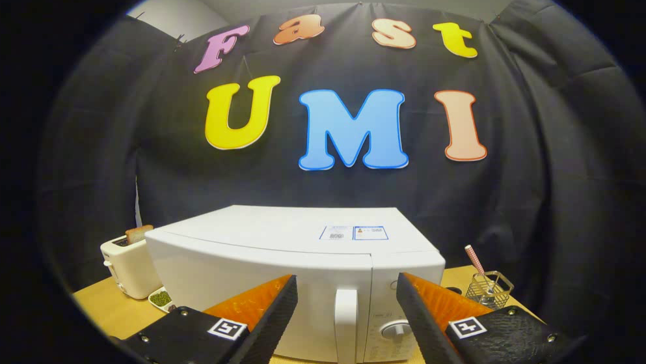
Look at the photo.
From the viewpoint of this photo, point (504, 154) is 522 mm away.
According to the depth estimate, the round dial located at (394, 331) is 159 mm from the camera.
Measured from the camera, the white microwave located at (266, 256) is 183 mm away.
